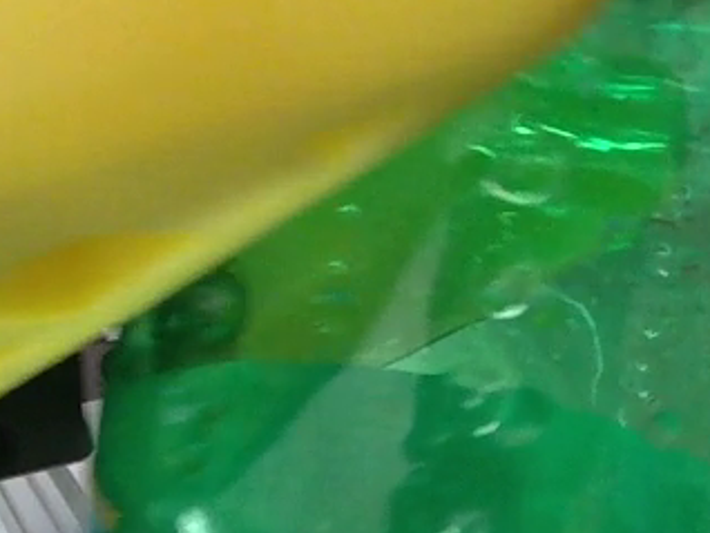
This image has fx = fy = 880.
Camera-to-point at (362, 45) range (centimetres)? 3.3
Between the point at (32, 493) and the point at (1, 74), which is further from where the shot was taken? point at (32, 493)
What's the depth of the point at (72, 103) in this frame (centimetres)? 3.1
Distance of the point at (30, 83) relative to the point at (362, 45) (centimetres)? 1.2
From the camera, how far is the point at (103, 30) (centimetres)? 3.0
Judging from the image, how far is the point at (347, 54) from the point at (1, 74) (centimetres)? 1.2
If I'm looking through this camera, how far away is the point at (347, 54) (centimetres)? 3.3
What's the range from the camera to the point at (30, 83) (centimetres)? 3.0
